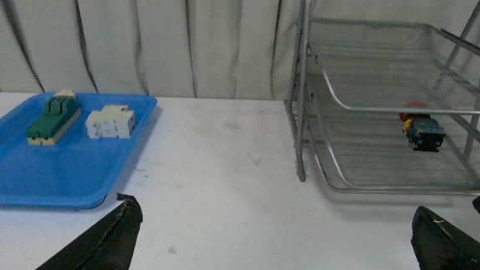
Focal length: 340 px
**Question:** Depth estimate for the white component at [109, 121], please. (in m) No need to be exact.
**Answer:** approximately 0.61 meters

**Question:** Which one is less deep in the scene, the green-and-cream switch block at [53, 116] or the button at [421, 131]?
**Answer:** the button

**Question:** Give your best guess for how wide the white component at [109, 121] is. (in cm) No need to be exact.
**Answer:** approximately 9 centimeters

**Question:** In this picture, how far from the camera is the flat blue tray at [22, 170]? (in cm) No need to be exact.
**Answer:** approximately 54 centimeters

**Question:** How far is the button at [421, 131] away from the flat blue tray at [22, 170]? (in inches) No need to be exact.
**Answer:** approximately 25 inches

